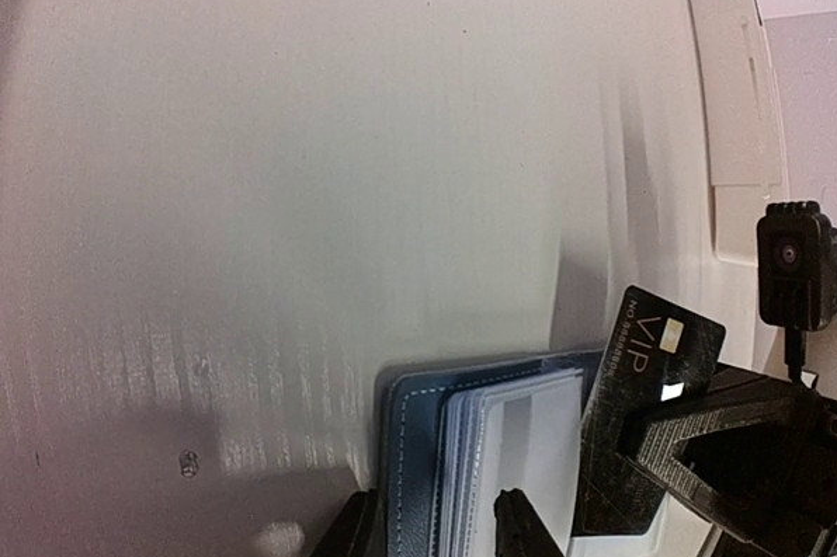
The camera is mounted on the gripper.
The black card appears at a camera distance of 0.149 m.
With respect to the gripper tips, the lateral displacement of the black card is 0.077 m to the right.
